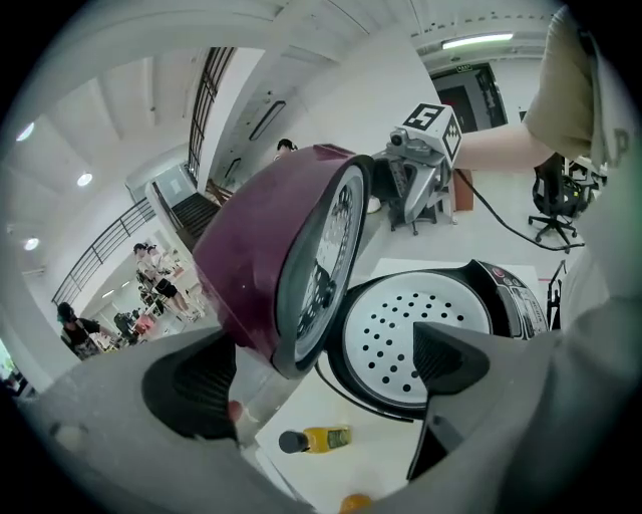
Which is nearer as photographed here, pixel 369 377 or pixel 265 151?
pixel 369 377

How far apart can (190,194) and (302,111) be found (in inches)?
181.39

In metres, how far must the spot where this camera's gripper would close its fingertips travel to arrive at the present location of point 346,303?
0.201

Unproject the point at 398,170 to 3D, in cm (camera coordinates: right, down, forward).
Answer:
(12.8, -14.0, 22.3)

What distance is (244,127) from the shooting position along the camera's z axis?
92.85 inches

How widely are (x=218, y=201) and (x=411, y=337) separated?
499.6 centimetres

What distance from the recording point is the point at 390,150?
0.680ft

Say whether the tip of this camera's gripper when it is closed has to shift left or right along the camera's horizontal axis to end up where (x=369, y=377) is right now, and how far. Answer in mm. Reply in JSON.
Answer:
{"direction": "right", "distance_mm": 64}

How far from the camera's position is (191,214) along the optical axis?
351.9 centimetres

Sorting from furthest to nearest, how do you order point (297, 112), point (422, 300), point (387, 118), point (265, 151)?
point (265, 151) → point (297, 112) → point (387, 118) → point (422, 300)

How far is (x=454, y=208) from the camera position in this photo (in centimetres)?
171.3

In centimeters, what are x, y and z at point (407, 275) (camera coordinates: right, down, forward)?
(17.3, 4.8, 28.5)

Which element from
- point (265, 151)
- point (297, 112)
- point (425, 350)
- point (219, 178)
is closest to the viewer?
point (425, 350)

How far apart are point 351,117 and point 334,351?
282.1cm

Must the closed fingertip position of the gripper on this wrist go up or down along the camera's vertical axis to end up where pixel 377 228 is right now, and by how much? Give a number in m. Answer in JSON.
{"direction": "up", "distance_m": 0.368}

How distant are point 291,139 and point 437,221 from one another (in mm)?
3107

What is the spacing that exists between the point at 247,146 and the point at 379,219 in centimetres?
373.7

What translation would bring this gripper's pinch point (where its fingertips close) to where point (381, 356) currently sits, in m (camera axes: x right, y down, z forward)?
(0.092, 0.126, 0.109)

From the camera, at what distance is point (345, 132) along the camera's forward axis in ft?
6.828

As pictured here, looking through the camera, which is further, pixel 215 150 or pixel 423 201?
pixel 215 150

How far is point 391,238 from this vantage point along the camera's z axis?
2041 millimetres

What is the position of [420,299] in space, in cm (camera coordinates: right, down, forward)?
(19.8, 9.6, 26.9)

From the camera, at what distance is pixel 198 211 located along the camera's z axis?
3619 mm

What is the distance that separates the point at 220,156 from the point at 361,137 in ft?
9.699

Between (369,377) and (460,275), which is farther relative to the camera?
(460,275)

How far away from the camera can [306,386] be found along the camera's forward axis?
1.149ft

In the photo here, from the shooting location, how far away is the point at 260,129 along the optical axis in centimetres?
225.9
